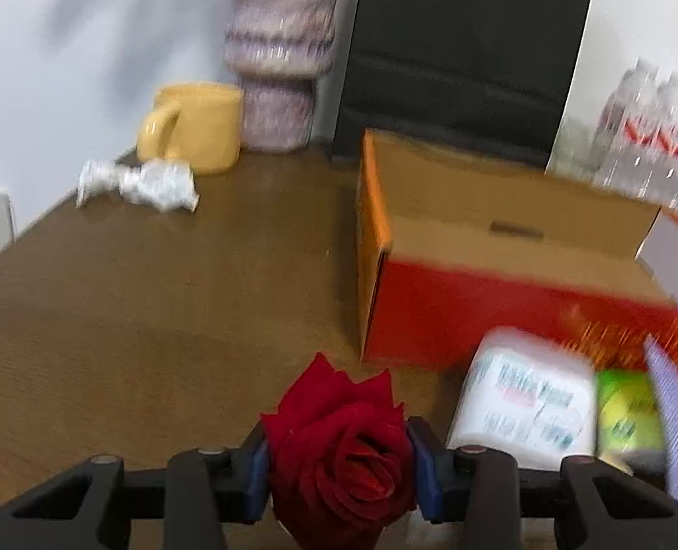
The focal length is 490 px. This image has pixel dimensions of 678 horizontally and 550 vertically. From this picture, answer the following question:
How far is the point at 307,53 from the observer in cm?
52.1

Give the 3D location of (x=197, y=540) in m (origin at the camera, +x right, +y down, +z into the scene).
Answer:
(-0.022, 0.040, 0.065)

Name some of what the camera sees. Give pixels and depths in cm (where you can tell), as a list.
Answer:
- box [546,275]
- green packet [625,410]: 22.9 cm
- yellow mug [195,126]: 46.4 cm
- white wipes pack [529,400]: 19.7 cm
- crumpled paper [139,182]: 41.0 cm
- brown table [116,328]: 26.7 cm

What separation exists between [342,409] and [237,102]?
43.4 cm

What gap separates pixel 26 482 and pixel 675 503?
0.744ft

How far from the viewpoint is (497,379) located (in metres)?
0.21

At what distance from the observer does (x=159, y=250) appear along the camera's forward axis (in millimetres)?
348

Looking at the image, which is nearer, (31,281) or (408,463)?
(408,463)

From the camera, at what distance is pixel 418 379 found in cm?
26.6

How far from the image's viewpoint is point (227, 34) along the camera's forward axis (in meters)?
0.52

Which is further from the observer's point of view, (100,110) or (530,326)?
(100,110)

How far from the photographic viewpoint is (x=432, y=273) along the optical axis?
0.23m

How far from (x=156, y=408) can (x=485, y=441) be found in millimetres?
152

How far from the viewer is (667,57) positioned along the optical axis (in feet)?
1.84

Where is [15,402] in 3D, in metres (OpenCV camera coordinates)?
(-0.164, 0.061, 0.205)

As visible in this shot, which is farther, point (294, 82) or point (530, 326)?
point (294, 82)

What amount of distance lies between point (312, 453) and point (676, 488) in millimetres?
179

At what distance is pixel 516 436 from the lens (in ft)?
0.59
